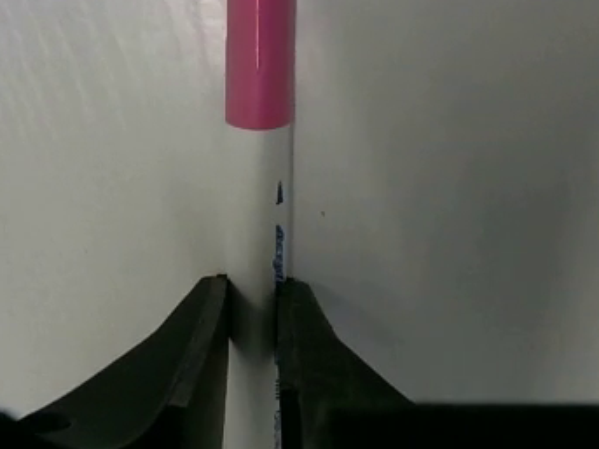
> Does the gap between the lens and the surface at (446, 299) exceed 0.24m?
No.
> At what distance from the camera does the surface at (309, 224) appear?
It's roughly 0.144m from the lens.
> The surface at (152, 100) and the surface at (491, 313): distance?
0.084m or so.
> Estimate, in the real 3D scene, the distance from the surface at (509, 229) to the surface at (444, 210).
0.014m or so.
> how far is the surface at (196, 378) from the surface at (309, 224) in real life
Roughly 0.058m in a straight line.
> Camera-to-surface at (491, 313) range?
Around 0.148m.
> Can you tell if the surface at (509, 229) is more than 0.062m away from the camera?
Yes.
